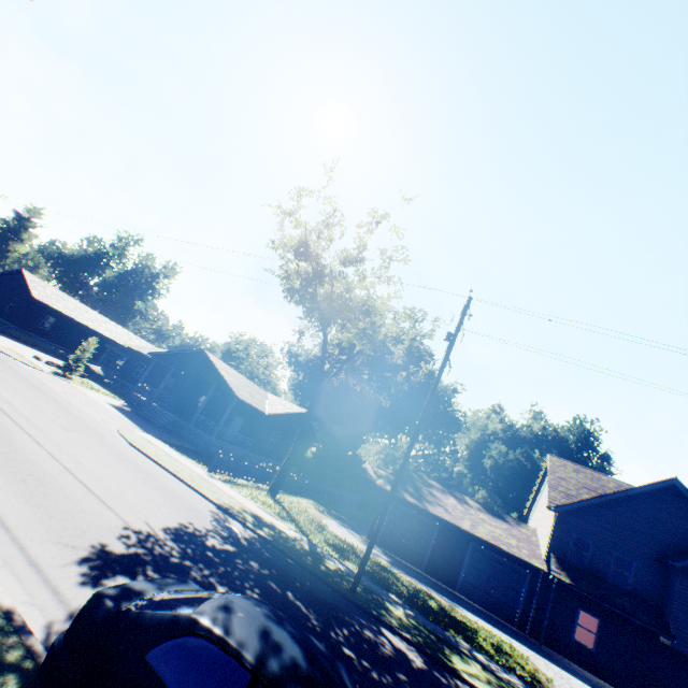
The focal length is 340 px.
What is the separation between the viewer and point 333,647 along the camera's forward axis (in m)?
7.59

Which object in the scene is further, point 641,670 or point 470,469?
point 470,469

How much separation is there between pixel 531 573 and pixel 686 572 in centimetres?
720

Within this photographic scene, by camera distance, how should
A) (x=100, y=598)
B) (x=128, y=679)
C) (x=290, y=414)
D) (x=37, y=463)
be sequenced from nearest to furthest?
(x=128, y=679) < (x=100, y=598) < (x=37, y=463) < (x=290, y=414)

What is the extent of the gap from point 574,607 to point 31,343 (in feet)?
173

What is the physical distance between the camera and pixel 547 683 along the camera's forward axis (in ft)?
41.5

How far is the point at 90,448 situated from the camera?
41.4 ft

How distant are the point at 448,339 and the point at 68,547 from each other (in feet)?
42.8

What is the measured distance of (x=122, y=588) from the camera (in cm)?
399

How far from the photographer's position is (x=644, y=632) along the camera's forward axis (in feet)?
58.4

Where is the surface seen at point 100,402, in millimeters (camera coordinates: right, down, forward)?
(-16534, 3978, 23359)

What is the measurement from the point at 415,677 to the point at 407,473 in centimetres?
2066

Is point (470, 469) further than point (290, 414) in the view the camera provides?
Yes

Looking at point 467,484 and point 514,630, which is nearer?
point 514,630

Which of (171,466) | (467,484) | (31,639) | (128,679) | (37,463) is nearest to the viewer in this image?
(128,679)

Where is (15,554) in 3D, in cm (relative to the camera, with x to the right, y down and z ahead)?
(-530, 339, 555)

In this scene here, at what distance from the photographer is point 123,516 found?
8.66m

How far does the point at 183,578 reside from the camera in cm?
491

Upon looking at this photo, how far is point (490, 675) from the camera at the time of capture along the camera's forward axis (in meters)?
10.3

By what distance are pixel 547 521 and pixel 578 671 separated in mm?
7183

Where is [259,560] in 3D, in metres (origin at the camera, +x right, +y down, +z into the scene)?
(-2.53, 6.50, 10.33)

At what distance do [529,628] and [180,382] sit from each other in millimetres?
33612

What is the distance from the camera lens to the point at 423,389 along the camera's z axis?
5419 centimetres
